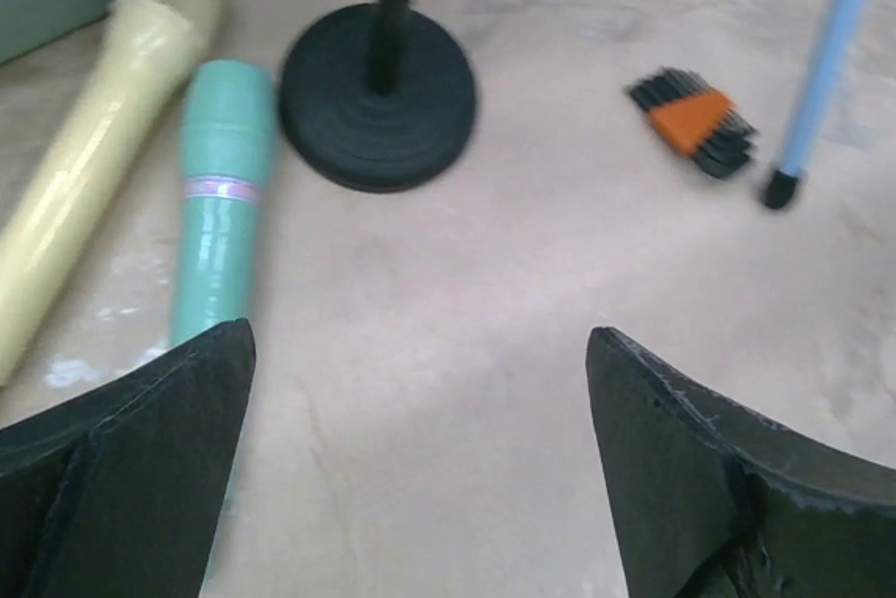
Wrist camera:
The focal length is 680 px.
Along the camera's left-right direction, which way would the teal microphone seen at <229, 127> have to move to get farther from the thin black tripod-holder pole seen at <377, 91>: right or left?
Left
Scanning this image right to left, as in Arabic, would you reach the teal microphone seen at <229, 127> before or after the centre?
After
